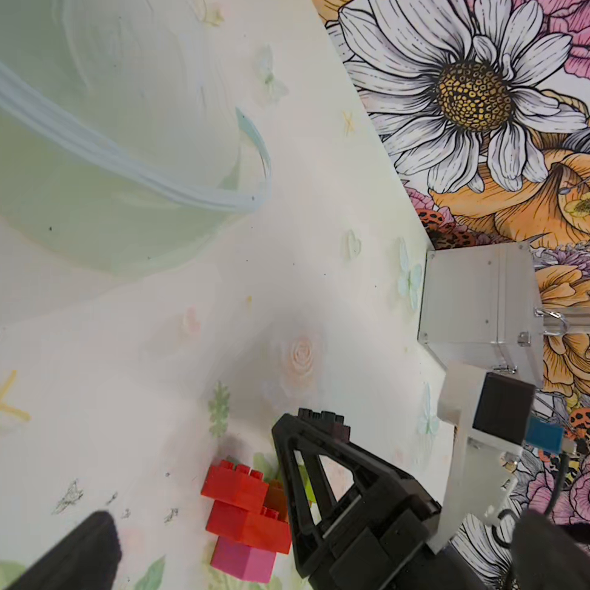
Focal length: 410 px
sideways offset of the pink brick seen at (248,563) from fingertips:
left: 4.8 cm
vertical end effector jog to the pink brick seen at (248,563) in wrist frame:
down: 18.7 cm
